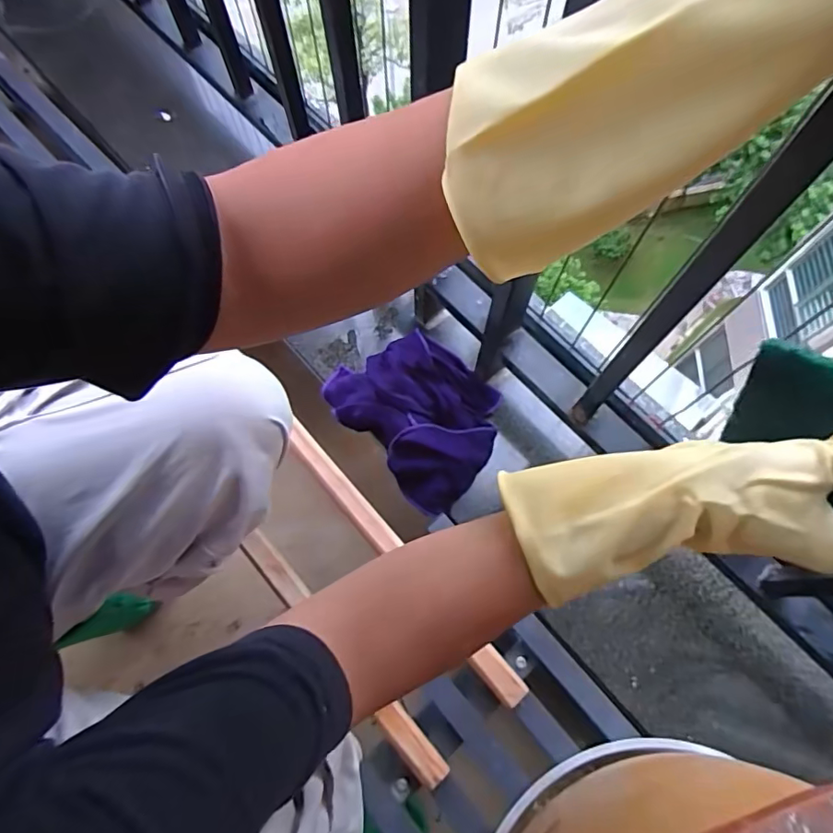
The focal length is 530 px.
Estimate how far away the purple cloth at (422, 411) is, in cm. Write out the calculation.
Endpoints: (339, 368), (464, 494)
Physical span ≈ 21.9 cm
Span in pixels = √((464 − 339)² + (494 − 368)²) = 177 px
Distance = focal length × physical span / span in pixels = 530 × 21.9 / 177 = 65.6 cm
